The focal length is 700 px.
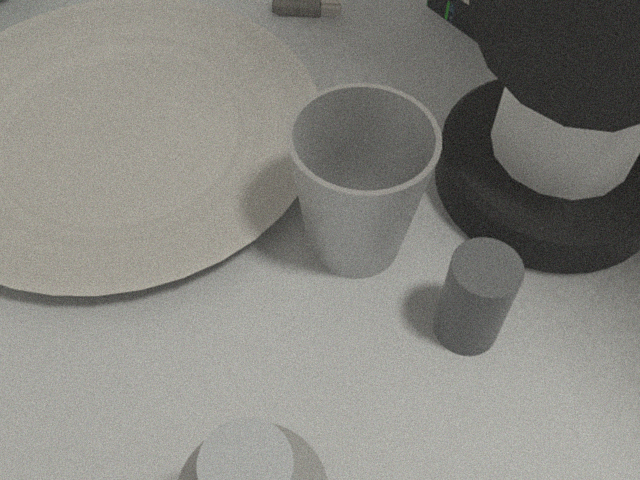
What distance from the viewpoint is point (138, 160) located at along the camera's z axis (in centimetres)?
43.7

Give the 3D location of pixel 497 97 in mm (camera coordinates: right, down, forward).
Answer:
(109, -87, 430)

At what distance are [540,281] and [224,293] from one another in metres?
0.176

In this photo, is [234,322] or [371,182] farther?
[371,182]

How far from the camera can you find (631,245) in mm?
383

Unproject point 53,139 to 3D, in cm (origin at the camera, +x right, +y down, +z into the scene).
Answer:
(-16.9, -6.4, 44.6)

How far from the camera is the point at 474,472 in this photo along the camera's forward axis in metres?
0.330

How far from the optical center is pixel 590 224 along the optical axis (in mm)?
374

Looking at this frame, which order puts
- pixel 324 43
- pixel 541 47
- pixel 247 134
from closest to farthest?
pixel 541 47 < pixel 247 134 < pixel 324 43

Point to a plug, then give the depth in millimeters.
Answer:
(306, 8), 521 millimeters

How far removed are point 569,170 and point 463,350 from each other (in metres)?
0.109

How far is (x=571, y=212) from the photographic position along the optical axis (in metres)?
0.378

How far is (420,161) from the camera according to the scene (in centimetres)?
36.0

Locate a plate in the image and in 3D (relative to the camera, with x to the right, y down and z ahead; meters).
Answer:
(139, 143), at (-0.114, -0.061, 0.445)

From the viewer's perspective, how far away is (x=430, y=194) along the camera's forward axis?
43.0cm

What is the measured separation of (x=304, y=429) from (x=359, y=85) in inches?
6.85

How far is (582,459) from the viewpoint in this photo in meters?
0.334

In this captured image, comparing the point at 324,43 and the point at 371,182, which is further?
the point at 324,43

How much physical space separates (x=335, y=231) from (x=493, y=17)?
123 mm
